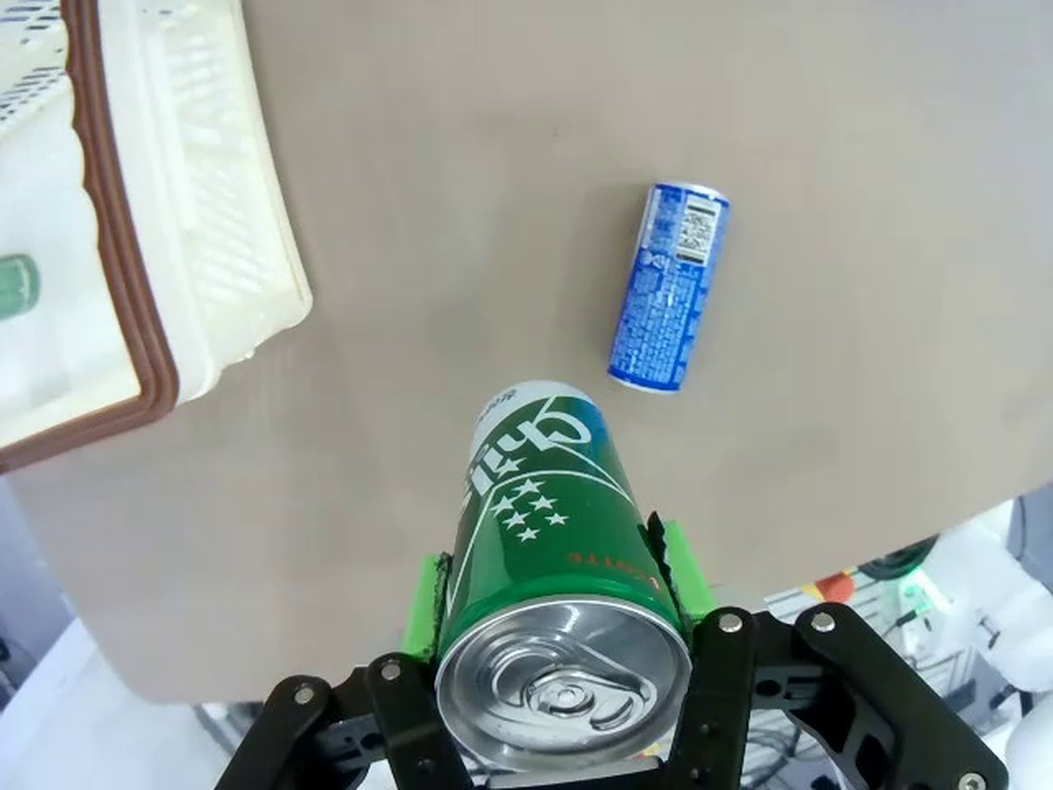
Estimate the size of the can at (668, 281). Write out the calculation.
Real size ≈ 13.2 cm
Endpoints: (641, 389), (694, 185)
Size in the image = √((694 − 641)² + (389 − 185)²) = 211 px
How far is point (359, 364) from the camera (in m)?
0.413
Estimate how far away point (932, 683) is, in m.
0.752
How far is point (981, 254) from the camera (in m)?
0.402
